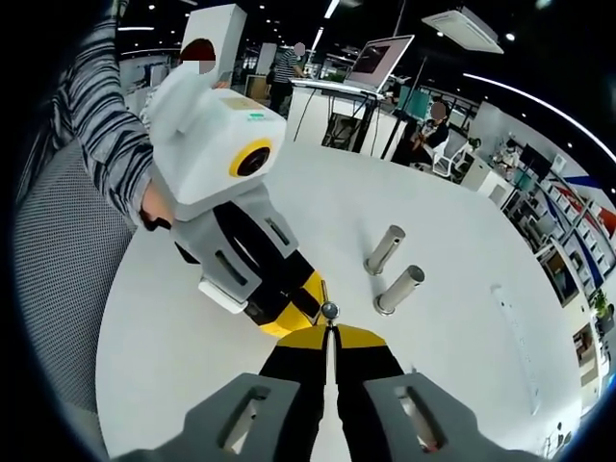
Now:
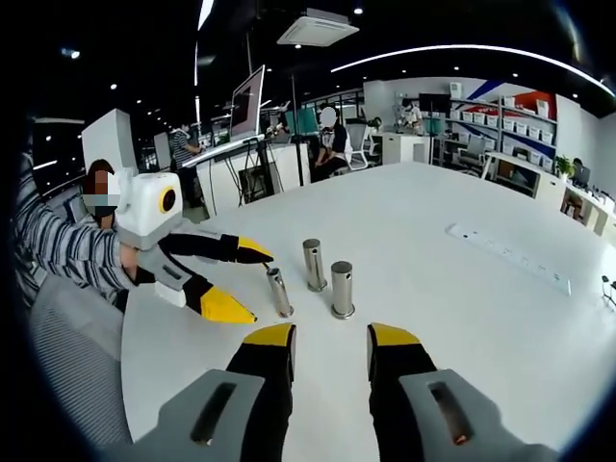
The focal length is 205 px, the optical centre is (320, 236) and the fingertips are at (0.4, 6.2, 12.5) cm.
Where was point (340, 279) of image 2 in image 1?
[408, 283]
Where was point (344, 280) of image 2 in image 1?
[410, 285]
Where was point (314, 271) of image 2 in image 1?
[381, 255]
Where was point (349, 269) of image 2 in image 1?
[421, 280]
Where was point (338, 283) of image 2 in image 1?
[404, 285]
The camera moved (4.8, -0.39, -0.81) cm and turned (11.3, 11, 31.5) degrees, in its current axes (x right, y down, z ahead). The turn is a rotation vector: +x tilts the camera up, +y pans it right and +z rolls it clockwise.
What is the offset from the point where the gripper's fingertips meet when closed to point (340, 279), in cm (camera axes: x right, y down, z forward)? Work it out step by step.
Same point in image 1: (408, 283)
Lens distortion: too large to triangulate
Estimated depth ≈ 18.3 cm
Right of the camera = (x − centre x) × depth / focal length = (340 − 320) × 18.3 / 205 = 1.8 cm
Down from the camera = (y − centre y) × depth / focal length = (279 − 236) × 18.3 / 205 = 3.8 cm
From the fingertips = (right, down, depth) − fingertips = (1.8, 3.8, 18.3) − (0.4, 6.2, 12.5) = (1.4, -2.4, 5.8) cm
If I closed now, would that point be between the fingertips? no
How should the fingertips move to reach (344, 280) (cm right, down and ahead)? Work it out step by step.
Same point in image 1: (410, 285)
Lens distortion: too large to triangulate
Estimated depth ≈ 18.3 cm
Right of the camera = (x − centre x) × depth / focal length = (344 − 320) × 18.3 / 205 = 2.1 cm
Down from the camera = (y − centre y) × depth / focal length = (280 − 236) × 18.3 / 205 = 3.9 cm
From the fingertips = (right, down, depth) − fingertips = (2.1, 3.9, 18.3) − (0.4, 6.2, 12.5) = (1.7, -2.3, 5.8) cm
If I closed now, would that point be between the fingertips? no
